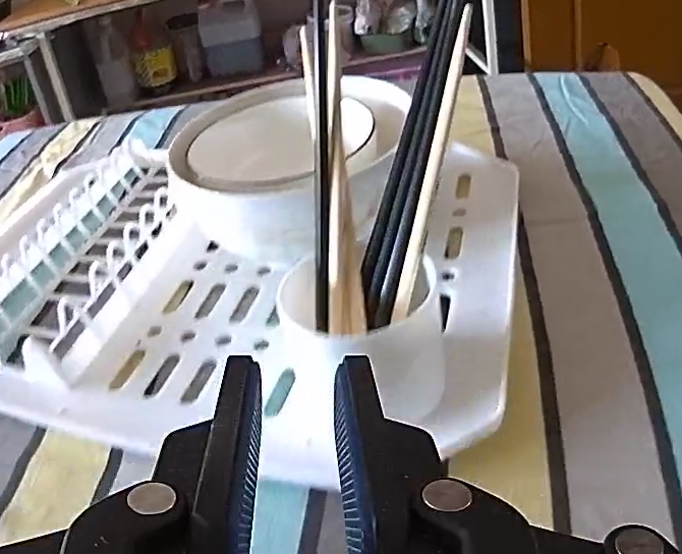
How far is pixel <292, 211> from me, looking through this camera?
It's 12.6 inches away.
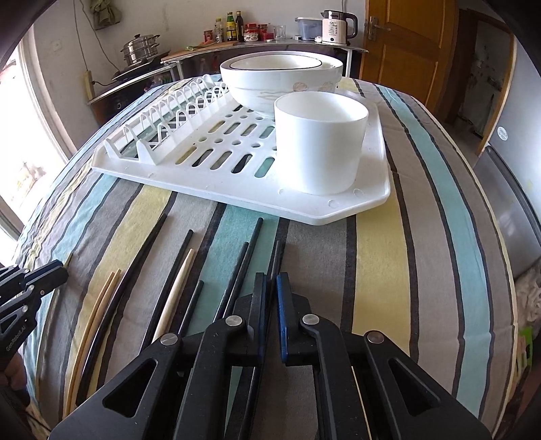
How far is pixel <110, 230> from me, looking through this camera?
It's 6.3 inches away.
